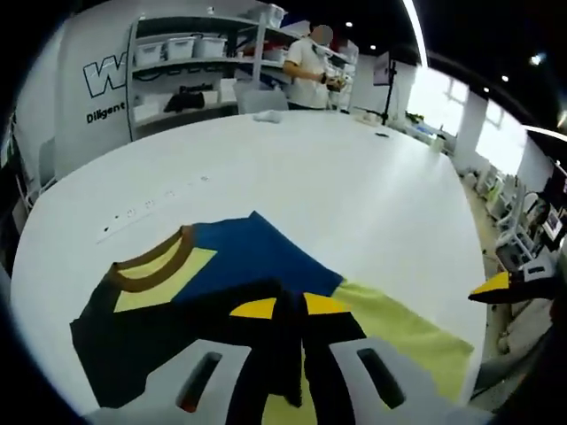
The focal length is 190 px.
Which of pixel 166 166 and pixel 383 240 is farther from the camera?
pixel 166 166

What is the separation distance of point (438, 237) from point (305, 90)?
141.6 centimetres

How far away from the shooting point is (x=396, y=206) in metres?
0.349

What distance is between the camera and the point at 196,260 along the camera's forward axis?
20.0 centimetres

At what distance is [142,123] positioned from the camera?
46.53 inches

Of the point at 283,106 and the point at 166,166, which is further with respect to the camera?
the point at 283,106

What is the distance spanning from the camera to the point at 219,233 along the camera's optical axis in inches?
9.42

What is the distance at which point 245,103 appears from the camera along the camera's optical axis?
103.2cm

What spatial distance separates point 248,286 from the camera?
183 mm

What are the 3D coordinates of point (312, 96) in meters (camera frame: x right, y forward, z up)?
(0.194, 1.284, 0.920)

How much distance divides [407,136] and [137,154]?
176.5 centimetres

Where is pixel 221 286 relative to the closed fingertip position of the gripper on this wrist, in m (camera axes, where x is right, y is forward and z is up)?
(-0.067, 0.055, -0.027)

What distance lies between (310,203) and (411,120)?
4022 millimetres

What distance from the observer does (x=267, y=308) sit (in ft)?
0.289

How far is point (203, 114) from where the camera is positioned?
190.9cm

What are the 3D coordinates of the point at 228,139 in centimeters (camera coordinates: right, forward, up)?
(-19.6, 56.3, 24.0)

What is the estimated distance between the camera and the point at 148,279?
0.541 feet

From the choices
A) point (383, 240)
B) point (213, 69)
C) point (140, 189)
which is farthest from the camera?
point (213, 69)

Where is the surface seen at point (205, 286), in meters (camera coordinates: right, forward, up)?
(-0.088, 0.176, -0.078)

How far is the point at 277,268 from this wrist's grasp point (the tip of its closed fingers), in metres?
0.082

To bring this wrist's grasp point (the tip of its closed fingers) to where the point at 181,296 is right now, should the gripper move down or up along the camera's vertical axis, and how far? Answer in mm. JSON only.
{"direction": "down", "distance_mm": 37}

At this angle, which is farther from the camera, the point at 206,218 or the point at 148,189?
the point at 148,189

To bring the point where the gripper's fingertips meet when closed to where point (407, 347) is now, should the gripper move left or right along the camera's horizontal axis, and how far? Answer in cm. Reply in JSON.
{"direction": "right", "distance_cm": 13.2}

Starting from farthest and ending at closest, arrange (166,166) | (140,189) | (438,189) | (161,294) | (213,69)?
1. (213,69)
2. (438,189)
3. (166,166)
4. (140,189)
5. (161,294)

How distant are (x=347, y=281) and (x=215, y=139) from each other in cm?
57.3

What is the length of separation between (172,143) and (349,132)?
793mm

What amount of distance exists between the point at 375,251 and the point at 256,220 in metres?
0.176
